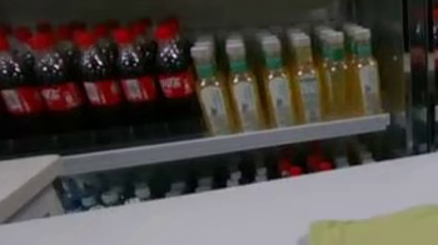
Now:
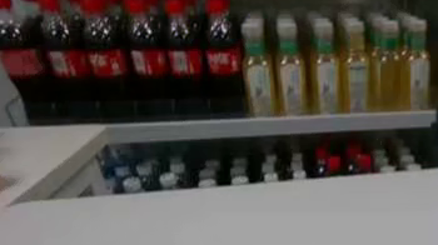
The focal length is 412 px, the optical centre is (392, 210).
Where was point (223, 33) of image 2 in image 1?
[173, 58]
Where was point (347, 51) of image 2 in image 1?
[296, 65]
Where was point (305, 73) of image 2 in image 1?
[258, 89]
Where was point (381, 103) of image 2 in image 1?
[335, 111]
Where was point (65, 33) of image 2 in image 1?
[16, 71]
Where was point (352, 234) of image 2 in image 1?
[282, 226]
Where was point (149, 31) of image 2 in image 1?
[100, 63]
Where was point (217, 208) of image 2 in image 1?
[158, 216]
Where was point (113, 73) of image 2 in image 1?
[67, 105]
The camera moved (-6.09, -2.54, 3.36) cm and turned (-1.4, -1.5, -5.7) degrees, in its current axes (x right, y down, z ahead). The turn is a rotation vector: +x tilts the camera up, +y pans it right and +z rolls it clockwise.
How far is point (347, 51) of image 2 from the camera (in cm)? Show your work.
Same point in image 1: (296, 65)
Lens distortion: small
Corrected for the turn = (296, 65) rotated by (1.4, 1.5, 5.7) degrees = (322, 46)
Disparity in x = 322 - 347 = -25 px
Pixels from centre = 322 - 392 = -70 px
Depth = (focal length · move right - pixels from centre · move ahead) / disparity = (412 · (-6.09) - (-70) · 3.36) / (-25) = (-2509.08 - (-235.2)) / (-25) = -2273.88 / (-25) = 91.0 cm
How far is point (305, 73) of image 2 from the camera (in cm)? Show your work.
Same point in image 1: (258, 89)
Lens distortion: small
Corrected for the turn = (258, 89) rotated by (1.4, 1.5, 5.7) degrees = (282, 67)
Disparity in x = 282 - 305 = -23 px
Pixels from centre = 282 - 392 = -110 px
Depth = (focal length · move right - pixels from centre · move ahead) / disparity = (412 · (-6.09) - (-110) · 3.36) / (-23) = (-2509.08 - (-369.6)) / (-23) = -2139.48 / (-23) = 93.0 cm
